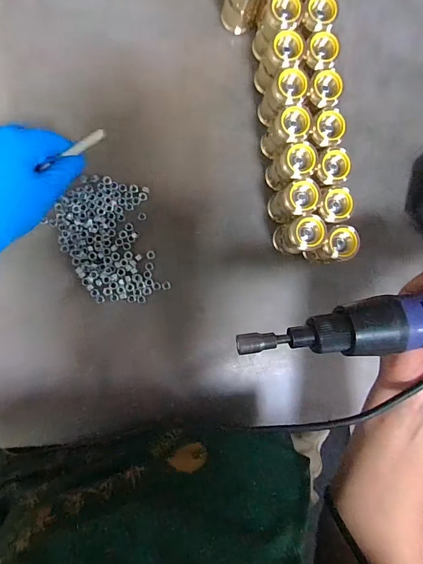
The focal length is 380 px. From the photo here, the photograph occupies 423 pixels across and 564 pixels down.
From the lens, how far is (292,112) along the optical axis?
1.074 feet

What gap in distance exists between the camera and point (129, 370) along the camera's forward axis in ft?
1.21

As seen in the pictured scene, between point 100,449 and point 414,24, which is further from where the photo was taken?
point 414,24

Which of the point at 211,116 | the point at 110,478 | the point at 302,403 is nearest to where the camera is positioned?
the point at 110,478

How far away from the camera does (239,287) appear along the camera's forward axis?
39.6 centimetres

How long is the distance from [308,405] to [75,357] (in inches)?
9.97

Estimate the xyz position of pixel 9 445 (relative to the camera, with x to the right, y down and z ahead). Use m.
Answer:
(-0.166, 0.135, 0.313)

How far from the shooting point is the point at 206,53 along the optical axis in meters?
0.38

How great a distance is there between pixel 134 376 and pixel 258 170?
0.24 meters

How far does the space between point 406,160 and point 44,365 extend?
16.51 inches

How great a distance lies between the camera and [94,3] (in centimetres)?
35.7

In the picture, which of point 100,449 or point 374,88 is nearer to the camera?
point 100,449

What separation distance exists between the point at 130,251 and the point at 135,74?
0.17m

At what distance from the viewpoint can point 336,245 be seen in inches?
13.81

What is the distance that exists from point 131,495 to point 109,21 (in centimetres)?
44.3

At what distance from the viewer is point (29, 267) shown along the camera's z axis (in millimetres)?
341

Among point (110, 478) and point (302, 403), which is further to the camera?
point (302, 403)

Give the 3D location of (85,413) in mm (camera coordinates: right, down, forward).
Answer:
(-116, 120, 347)

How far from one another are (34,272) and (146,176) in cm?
13.8

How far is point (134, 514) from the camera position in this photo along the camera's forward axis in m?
0.34

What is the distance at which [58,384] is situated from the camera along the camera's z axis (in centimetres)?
34.4

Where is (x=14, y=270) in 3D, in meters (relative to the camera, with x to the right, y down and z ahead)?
(-0.174, -0.010, 0.336)

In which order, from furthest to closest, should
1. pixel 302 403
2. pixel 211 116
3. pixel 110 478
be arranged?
1. pixel 302 403
2. pixel 211 116
3. pixel 110 478
